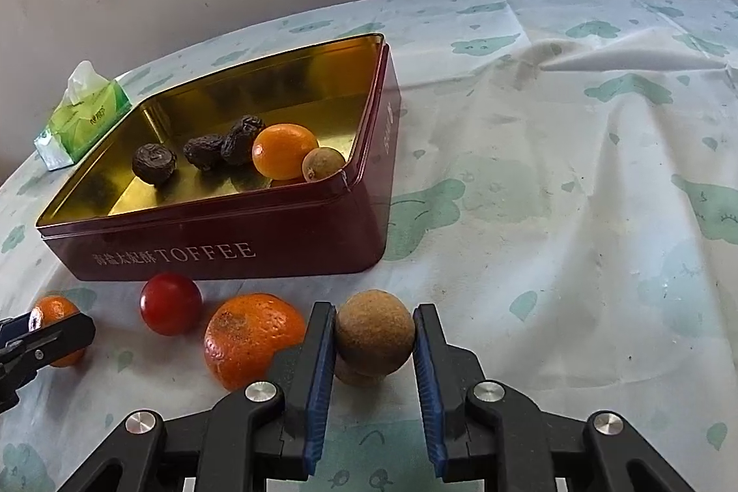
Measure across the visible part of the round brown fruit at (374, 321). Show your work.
Physical size ~ 2.5 cm
Edges: (374, 289), (374, 376)
Size in the image = 376 - 289 = 87 px
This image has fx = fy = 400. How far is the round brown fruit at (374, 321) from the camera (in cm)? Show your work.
Depth = focal length * physical size / size in the image = 400 * 2.5 / 87 = 11.5 cm
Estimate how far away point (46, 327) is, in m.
0.147
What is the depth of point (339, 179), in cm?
15.0
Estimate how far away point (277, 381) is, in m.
0.084
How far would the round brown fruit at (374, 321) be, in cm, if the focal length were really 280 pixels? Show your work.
Depth = focal length * physical size / size in the image = 280 * 2.5 / 87 = 8.0 cm
